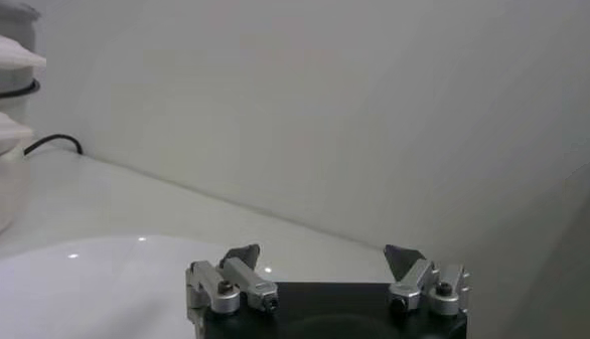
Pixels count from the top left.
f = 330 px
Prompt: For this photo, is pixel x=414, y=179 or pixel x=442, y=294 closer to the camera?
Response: pixel x=442, y=294

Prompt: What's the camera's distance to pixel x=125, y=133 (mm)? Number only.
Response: 573

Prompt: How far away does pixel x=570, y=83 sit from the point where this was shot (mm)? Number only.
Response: 443

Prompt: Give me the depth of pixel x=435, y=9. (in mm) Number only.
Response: 450

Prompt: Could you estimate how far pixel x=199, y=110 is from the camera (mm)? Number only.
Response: 542

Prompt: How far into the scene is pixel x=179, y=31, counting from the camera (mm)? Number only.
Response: 521

